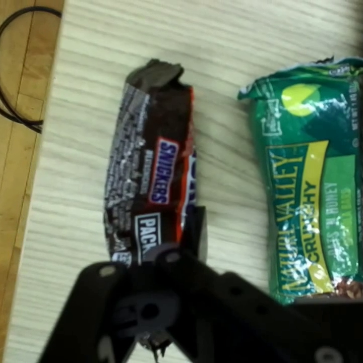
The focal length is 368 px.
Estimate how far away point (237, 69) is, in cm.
15.8
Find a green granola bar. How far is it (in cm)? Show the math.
Location: (309, 191)
Opposite edges: (302, 65), (339, 282)
Apparent size = sqrt((339 - 302)^2 + (282 - 65)^2) = 220 px
Physical size ≈ 9.4 cm
Distance from the camera = focal length * physical size / apparent size = 368 * 9.4 / 220 = 15.7 cm
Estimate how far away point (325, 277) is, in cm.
16.1
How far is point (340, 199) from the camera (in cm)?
15.3
